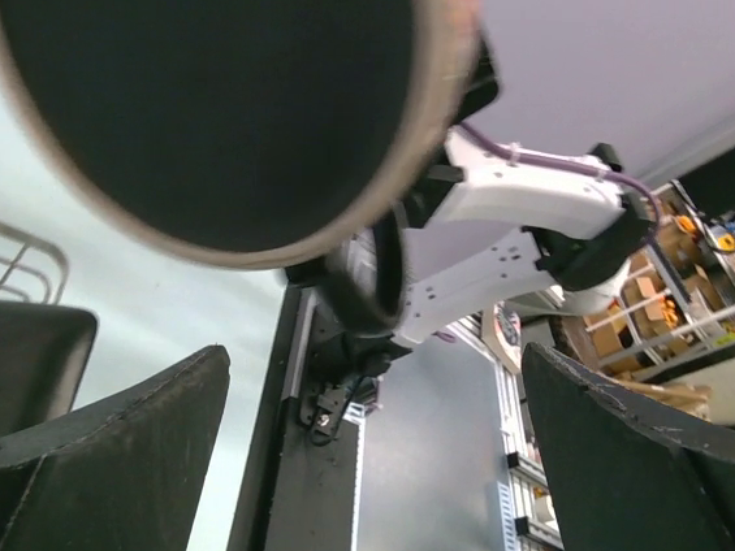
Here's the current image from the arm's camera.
| depth order the point at (532, 118) vs the black plate at (17, 355) - farther | The point at (532, 118). |
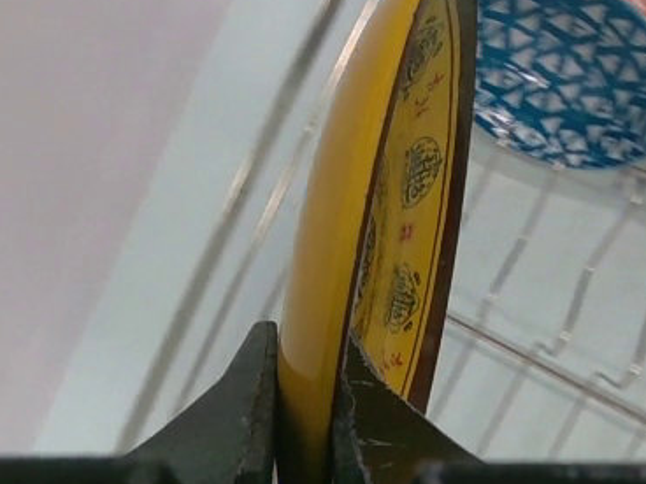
| depth order the round yellow patterned plate at (387, 237) vs the point at (453, 332) - farther | The point at (453, 332). |
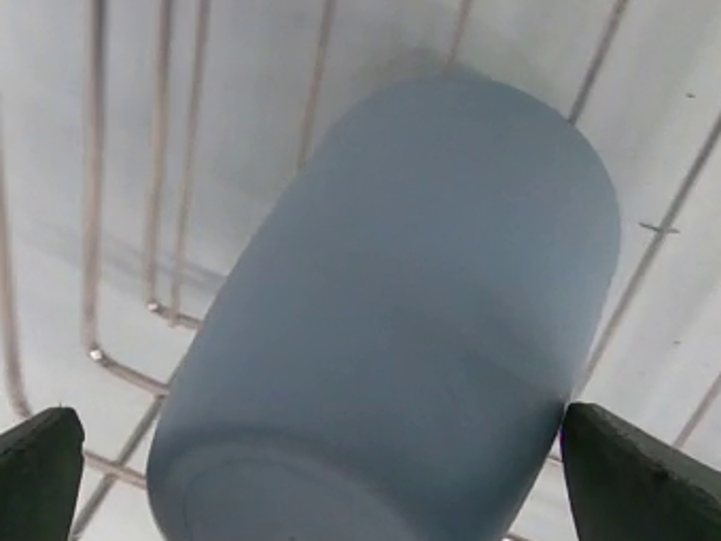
| depth order the point at (346, 272) vs the point at (571, 202) - farther | The point at (571, 202). |
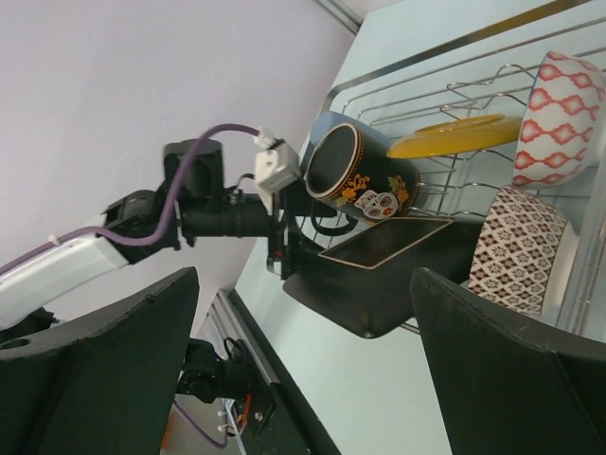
| depth order the point at (47, 346) vs the point at (468, 186) - farther | The point at (468, 186). |
